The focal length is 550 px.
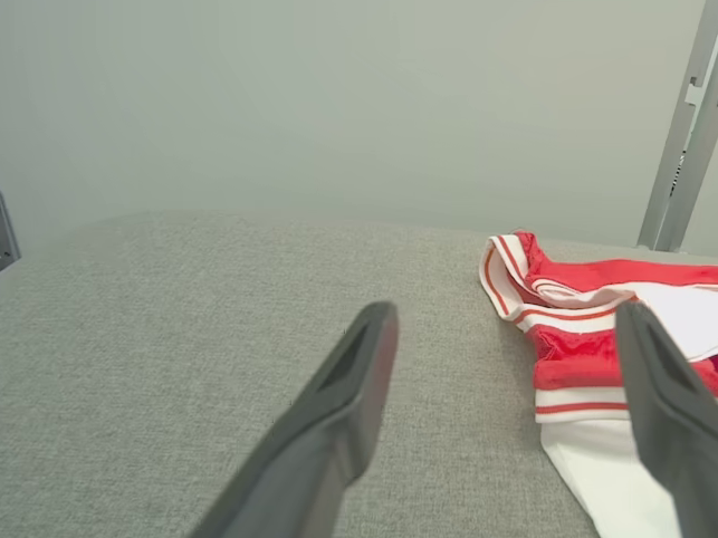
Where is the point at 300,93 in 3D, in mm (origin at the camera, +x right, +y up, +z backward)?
(-74, 237, -782)

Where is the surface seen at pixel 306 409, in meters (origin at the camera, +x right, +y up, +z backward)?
(-0.007, -0.020, -0.082)

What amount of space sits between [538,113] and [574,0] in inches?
5.83

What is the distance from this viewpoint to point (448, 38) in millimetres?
719

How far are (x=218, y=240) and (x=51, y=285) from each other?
0.113 m

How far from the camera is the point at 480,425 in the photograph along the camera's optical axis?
0.891 ft

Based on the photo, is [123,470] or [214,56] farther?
[214,56]

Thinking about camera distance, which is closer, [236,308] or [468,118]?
[236,308]

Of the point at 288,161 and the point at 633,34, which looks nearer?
the point at 633,34

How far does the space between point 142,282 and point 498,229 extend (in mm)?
547

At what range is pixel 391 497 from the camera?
240 millimetres

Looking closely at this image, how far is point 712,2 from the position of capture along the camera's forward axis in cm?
64.1

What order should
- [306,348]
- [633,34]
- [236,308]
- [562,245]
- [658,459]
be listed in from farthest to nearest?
[633,34] → [562,245] → [236,308] → [306,348] → [658,459]

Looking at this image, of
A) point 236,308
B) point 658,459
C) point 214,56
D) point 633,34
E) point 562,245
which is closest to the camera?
point 658,459

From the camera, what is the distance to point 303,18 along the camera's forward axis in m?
0.739

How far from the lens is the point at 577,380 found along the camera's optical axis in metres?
0.244

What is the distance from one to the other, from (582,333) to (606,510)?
0.309 feet

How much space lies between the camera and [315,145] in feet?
2.663

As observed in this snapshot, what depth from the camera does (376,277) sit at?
1.335 ft

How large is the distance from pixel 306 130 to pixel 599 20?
42.3 cm

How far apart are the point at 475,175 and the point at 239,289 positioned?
49.3cm

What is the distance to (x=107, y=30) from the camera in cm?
78.4

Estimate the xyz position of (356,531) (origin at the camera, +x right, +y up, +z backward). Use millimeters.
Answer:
(-1, -109, -228)
